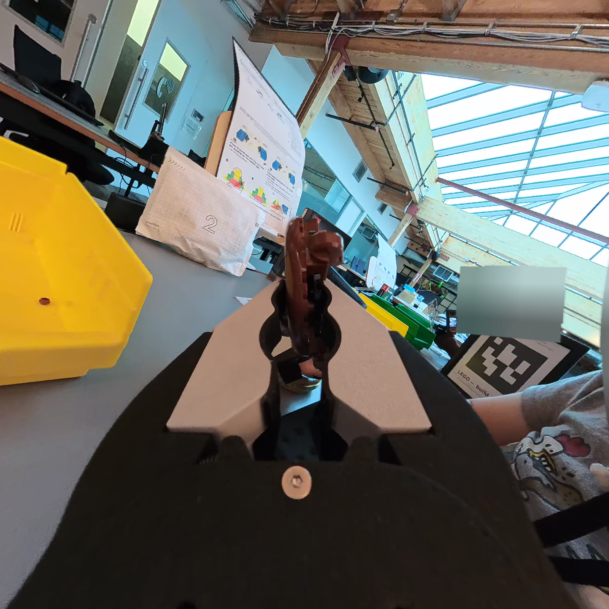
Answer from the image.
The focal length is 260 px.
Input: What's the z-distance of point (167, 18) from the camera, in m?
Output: It's about 3.142m away.
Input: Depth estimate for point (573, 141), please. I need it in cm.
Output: I'd estimate 470.3cm.
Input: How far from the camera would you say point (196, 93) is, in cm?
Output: It's about 386.9cm away.
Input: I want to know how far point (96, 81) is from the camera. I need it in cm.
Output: Approximately 311.4cm.
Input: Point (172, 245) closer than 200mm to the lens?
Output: no
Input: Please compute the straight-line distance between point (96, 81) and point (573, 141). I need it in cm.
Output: About 765.0cm, straight-line.
